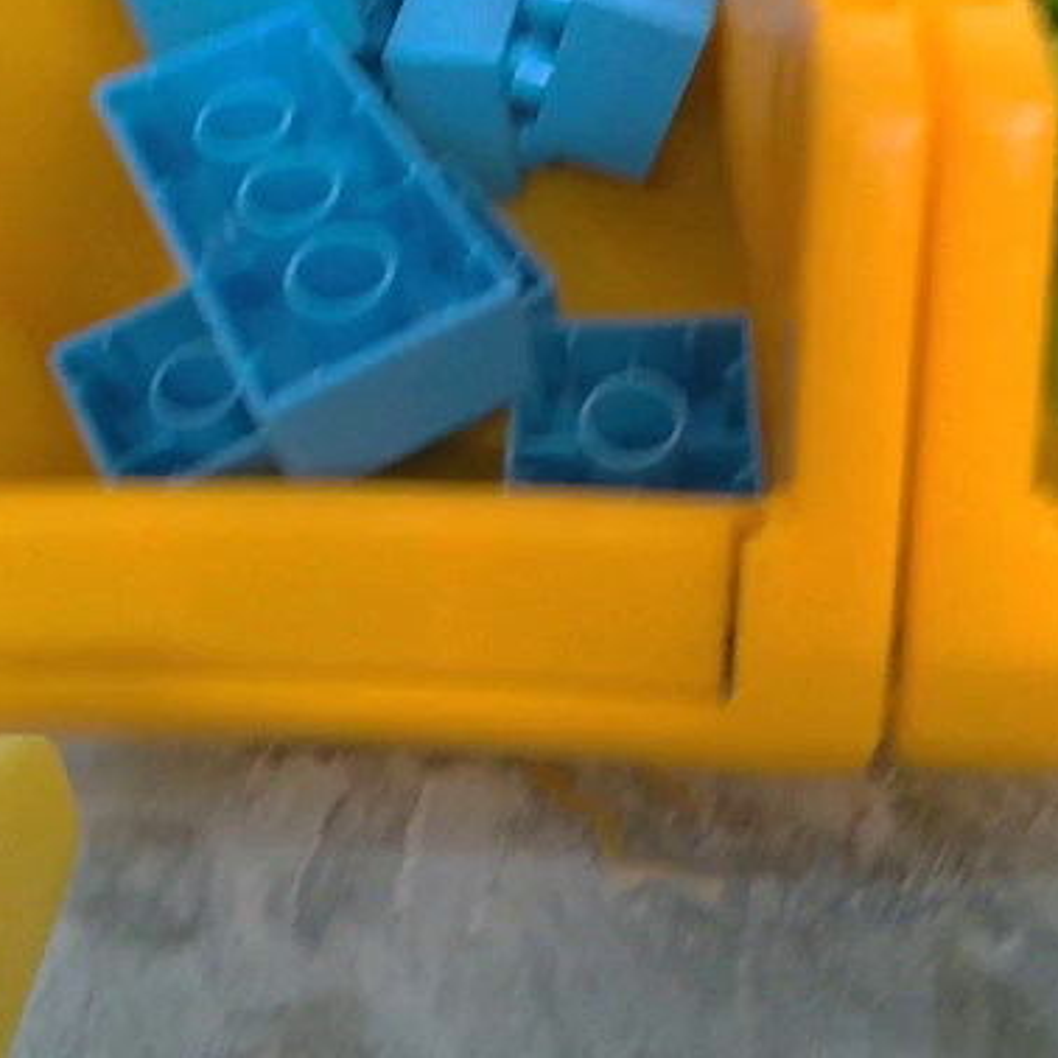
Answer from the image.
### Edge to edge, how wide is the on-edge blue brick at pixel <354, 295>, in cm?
Around 3.1 centimeters.

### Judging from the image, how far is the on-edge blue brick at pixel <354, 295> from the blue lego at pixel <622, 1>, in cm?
Around 5.9 centimeters.

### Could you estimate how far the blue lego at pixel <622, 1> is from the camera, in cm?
Around 15.4 centimeters.

